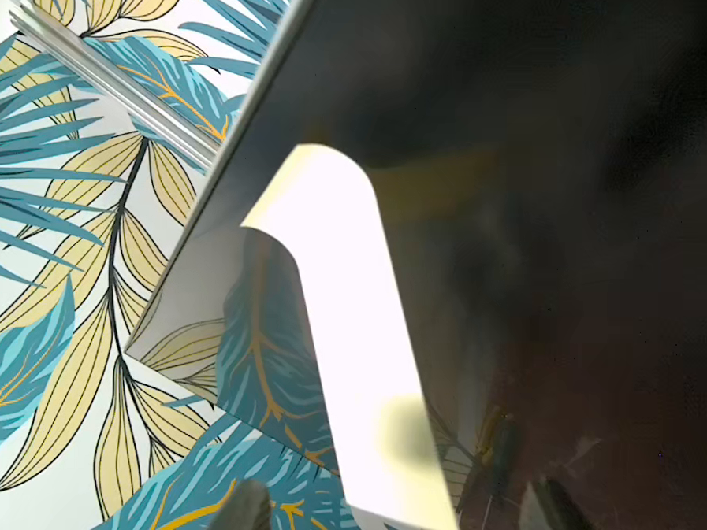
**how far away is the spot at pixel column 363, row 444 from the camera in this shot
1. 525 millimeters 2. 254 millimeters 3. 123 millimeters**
3

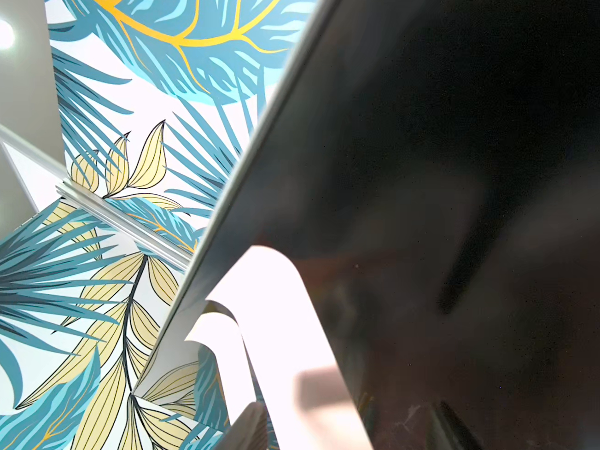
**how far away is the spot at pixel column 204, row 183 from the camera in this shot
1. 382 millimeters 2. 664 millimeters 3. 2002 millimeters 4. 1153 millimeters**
2

